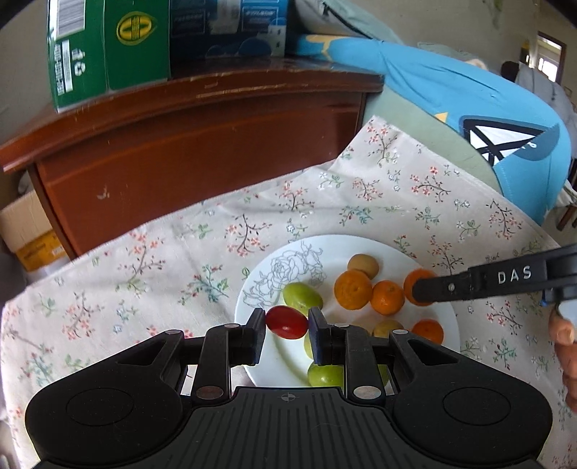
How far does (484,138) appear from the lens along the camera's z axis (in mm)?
249

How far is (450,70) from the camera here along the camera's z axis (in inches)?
9.58

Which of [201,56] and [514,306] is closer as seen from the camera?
[514,306]

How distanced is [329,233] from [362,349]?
0.230m

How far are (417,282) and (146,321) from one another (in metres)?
0.233

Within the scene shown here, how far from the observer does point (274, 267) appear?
25.4 centimetres

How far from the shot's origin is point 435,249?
0.309 m

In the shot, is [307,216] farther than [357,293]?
Yes

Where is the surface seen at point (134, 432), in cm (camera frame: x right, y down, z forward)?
(-3.4, 4.1, 4.2)

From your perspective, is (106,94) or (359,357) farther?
(106,94)

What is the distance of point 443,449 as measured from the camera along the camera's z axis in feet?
0.122

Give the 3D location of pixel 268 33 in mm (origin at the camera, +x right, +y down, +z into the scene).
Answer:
(-38, -394, 374)

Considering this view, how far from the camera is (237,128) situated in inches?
10.95

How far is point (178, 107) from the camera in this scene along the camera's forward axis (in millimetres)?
210

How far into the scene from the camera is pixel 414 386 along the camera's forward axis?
0.059 m

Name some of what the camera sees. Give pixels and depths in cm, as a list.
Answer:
- floral cloth (252, 223): 30.1 cm
- white plate (274, 274): 24.9 cm
- brown wooden cabinet (187, 144): 25.5 cm

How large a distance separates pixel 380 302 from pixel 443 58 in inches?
12.99

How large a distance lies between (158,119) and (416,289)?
0.274 m
